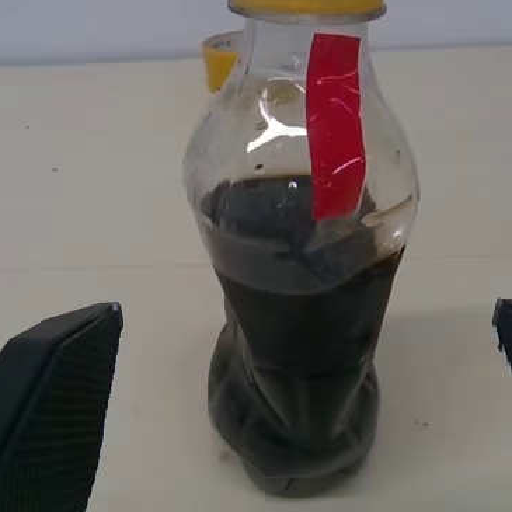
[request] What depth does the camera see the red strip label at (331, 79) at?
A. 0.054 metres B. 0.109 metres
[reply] B
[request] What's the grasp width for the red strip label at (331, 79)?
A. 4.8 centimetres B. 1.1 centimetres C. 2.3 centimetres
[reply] B
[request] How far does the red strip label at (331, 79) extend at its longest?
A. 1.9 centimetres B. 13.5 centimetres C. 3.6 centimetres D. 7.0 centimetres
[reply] C
